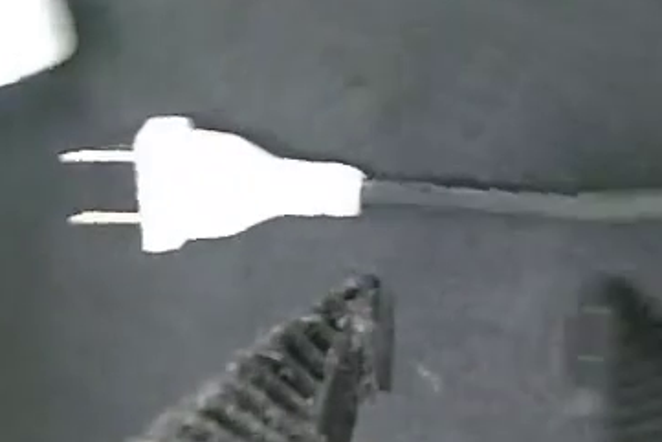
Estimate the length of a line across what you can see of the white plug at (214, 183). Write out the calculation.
Actual size ≈ 2.2 cm
Endpoints: (204, 130), (224, 235)
Size in the image = √((224 - 204)² + (235 - 130)²) = 107 px
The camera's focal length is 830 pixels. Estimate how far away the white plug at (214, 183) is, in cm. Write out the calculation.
Depth = focal length × actual size / size in the image = 830 × 2.2 / 107 = 17.1 cm
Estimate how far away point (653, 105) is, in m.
0.156
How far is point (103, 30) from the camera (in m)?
0.157
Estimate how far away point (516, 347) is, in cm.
17.7
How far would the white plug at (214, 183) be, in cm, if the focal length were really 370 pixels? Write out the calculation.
Depth = focal length × actual size / size in the image = 370 × 2.2 / 107 = 7.6 cm
